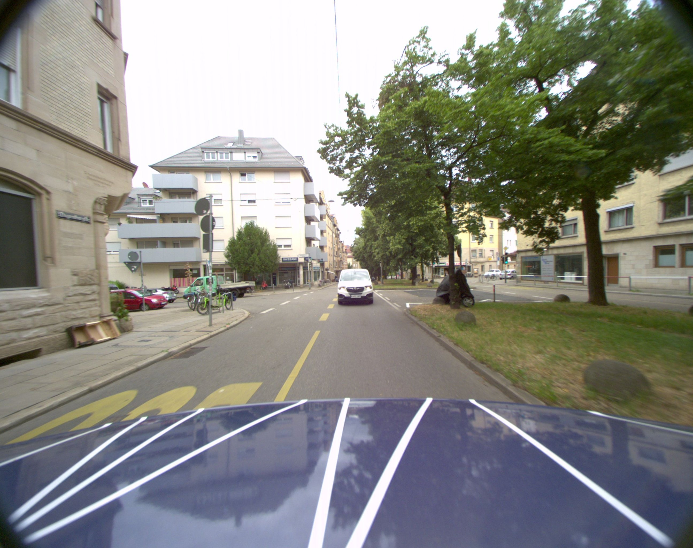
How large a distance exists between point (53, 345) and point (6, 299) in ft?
3.88

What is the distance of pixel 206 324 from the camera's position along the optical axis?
338 inches

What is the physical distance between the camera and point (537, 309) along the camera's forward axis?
29.9 ft

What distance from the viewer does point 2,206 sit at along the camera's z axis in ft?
15.4

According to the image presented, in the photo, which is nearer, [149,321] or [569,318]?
[569,318]

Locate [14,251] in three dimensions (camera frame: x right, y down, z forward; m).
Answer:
(-6.65, -0.50, 4.86)

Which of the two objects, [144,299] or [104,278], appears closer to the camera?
[104,278]

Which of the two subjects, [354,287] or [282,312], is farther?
[354,287]

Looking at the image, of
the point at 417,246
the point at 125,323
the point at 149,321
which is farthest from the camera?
the point at 417,246

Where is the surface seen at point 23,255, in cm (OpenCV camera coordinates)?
(-662, -43, 497)

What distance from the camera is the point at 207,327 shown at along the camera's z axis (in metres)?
7.64

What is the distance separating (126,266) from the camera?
1431 cm

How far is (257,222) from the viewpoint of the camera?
101 feet

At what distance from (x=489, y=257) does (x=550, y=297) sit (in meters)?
44.7

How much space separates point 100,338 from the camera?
598cm

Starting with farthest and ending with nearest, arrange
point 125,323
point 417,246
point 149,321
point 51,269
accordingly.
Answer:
point 417,246 → point 149,321 → point 125,323 → point 51,269

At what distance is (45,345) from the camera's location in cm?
505

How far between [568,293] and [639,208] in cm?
715

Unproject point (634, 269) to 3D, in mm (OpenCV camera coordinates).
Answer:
(18947, -468, 16061)

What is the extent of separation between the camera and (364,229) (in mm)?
30863

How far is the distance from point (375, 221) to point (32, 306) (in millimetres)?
22005

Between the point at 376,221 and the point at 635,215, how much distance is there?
17929 millimetres

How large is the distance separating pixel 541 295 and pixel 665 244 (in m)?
7.73
